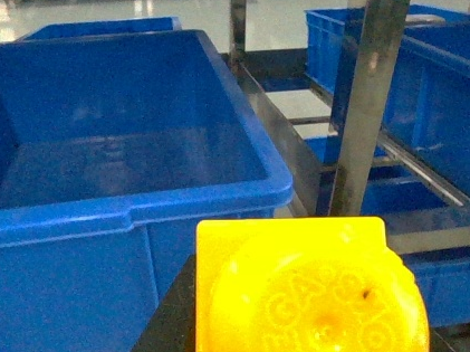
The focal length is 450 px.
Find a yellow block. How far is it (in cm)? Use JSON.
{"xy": [310, 331], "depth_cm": 6.2}
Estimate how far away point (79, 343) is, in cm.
35.7
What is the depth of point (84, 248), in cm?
30.6
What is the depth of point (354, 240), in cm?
6.9
